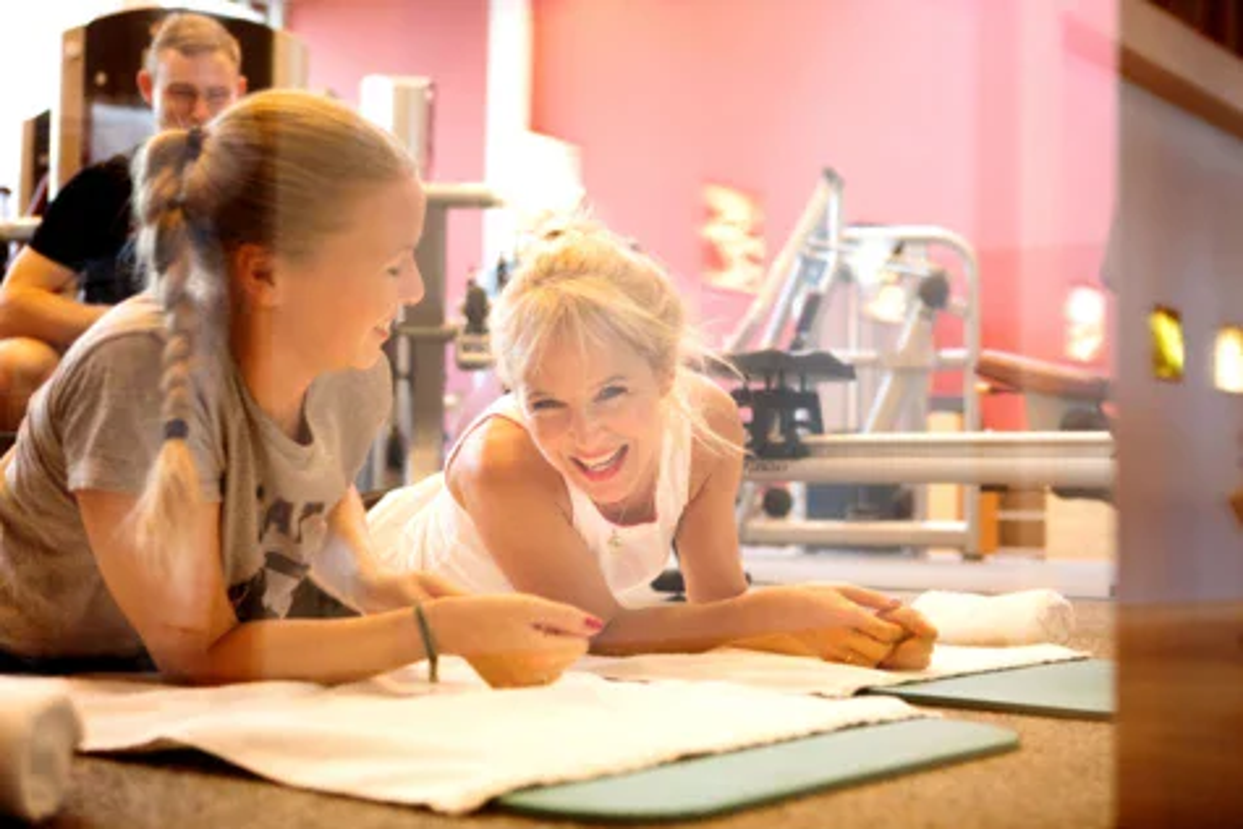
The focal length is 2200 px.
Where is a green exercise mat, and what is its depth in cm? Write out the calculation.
Location: (765, 772)
Edges: (498, 804), (1016, 736)
Apparent size = √((1016 - 498)² + (804 - 736)²) = 522 px
Real size ≈ 50.3 cm
Distance from the camera = focal length · real size / apparent size = 2200 · 50.3 / 522 = 212.0 cm
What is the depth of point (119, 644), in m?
2.516
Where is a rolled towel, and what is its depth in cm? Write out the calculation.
Location: (998, 618)
Edges: (911, 605), (1074, 621)
Apparent size = √((1074 - 911)² + (621 - 605)²) = 164 px
Real size ≈ 23.7 cm
Distance from the camera = focal length · real size / apparent size = 2200 · 23.7 / 164 = 317.9 cm
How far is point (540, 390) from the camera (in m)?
2.676
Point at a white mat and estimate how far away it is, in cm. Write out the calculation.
Location: (454, 730)
Edges: (92, 730), (925, 715)
Apparent size = √((925 - 92)² + (730 - 715)²) = 833 px
Real size ≈ 84.1 cm
Distance from the camera = focal length · real size / apparent size = 2200 · 84.1 / 833 = 222.1 cm
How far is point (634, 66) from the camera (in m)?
2.563
